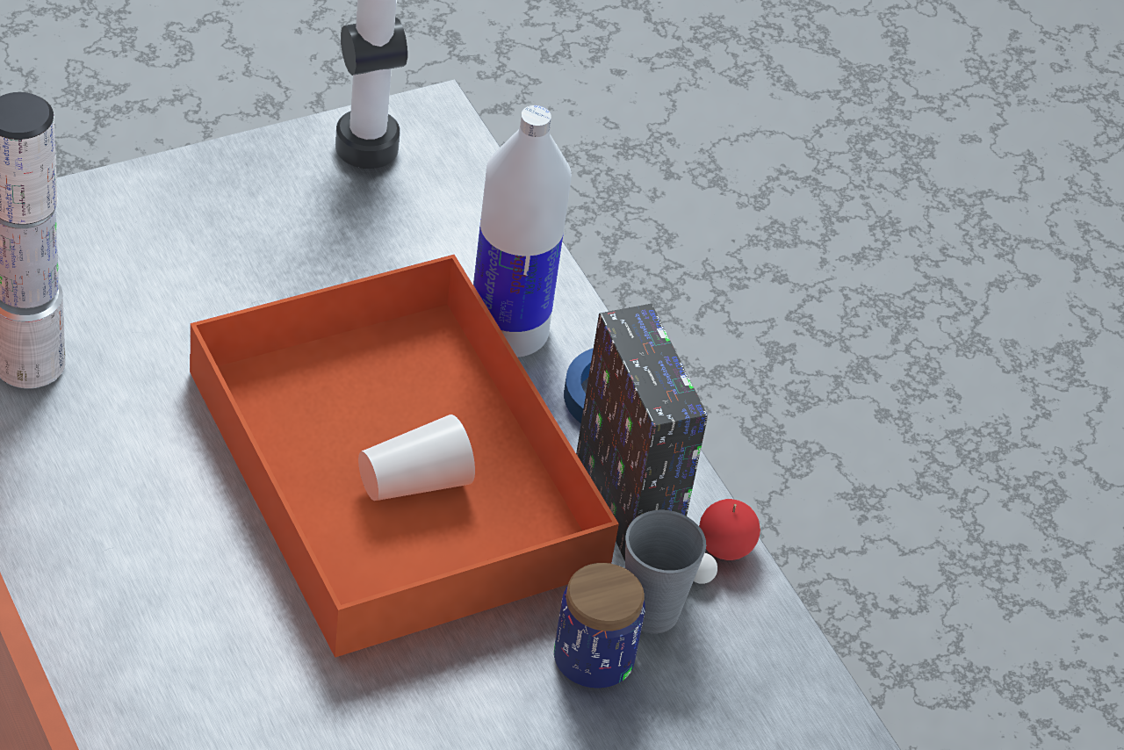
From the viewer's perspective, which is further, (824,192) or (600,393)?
(824,192)

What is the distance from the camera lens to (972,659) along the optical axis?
12.040 feet

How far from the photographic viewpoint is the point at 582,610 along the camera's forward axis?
8.712 ft

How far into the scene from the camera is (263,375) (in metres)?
2.955

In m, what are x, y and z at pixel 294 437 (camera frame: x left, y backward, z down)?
(0.277, -2.901, 0.065)

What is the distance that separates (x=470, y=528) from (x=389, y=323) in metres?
0.294

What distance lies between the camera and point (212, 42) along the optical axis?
4.338m

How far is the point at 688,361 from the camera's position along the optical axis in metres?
3.982

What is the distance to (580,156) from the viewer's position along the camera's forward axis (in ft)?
13.938

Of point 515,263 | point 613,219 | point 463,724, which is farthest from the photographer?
point 613,219

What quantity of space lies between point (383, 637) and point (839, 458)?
128.9cm

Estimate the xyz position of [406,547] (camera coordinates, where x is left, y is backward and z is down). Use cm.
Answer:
(15.7, -281.8, 17.4)

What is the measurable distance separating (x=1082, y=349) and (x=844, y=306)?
0.351 meters

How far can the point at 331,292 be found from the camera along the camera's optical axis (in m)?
2.953

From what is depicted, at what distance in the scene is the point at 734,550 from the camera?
9.250ft

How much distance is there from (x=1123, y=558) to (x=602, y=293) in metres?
0.831
